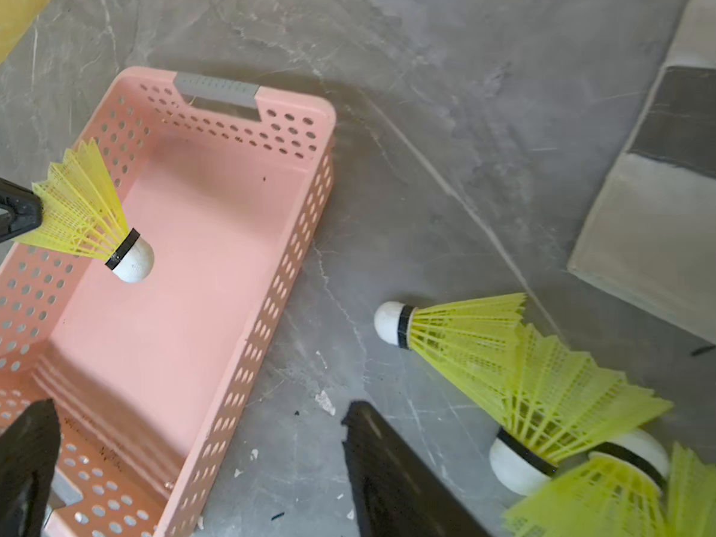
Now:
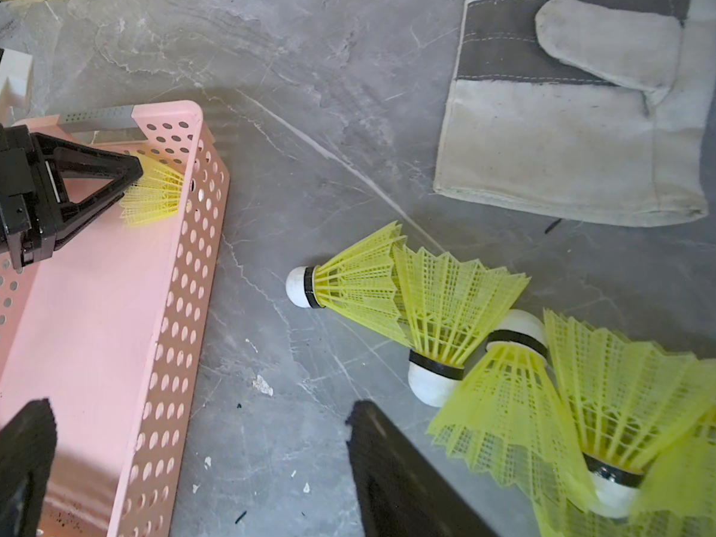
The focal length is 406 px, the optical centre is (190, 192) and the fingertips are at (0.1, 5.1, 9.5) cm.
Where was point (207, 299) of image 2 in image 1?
[286, 300]
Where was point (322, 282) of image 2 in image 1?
[421, 327]
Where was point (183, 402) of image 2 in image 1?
[245, 392]
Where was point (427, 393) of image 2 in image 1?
[510, 476]
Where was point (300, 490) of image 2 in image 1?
[344, 514]
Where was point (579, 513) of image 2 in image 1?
out of view
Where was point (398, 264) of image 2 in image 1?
[517, 342]
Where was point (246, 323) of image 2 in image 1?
[320, 336]
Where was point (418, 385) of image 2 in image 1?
[502, 465]
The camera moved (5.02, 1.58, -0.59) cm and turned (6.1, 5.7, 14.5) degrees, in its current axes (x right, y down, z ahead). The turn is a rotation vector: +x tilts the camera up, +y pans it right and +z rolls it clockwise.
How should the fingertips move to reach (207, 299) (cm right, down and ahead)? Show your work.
Match in image 1: (286, 300)
Lens distortion: small
Without the rotation = (286, 300) rotated by (-6.1, -5.7, -14.5) degrees = (276, 321)
Disparity in x = 276 − 207 = 69 px
Pixels from centre = 276 − 190 = 86 px
Depth = (focal length × move right − pixels from centre × move ahead) / disparity = (406 × 5.02 − 86 × (-0.59)) / 69 = (2038.12 − (-50.74)) / 69 = 2088.86 / 69 = 30.3 cm
Right of the camera ≈ 1.3 cm
Down from the camera ≈ 7.5 cm
From the fingertips = (right, down, depth) − fingertips = (1.3, 7.5, 30.3) − (0.1, 5.1, 9.5) = (1.2, 2.4, 20.8) cm
Would closing now pinch that exact spot? no
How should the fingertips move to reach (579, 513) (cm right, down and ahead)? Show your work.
Match in image 1: out of view, so can't triangulate
Depth ≈ 18.7 cm
Right of the camera ≈ 18.0 cm
Down from the camera ≈ 13.9 cm
From the fingertips = (right, down, depth) − fingertips = (18.0, 13.9, 18.7) − (0.1, 5.1, 9.5) = (17.9, 8.8, 9.2) cm
Would closing now pinch that exact spot? no
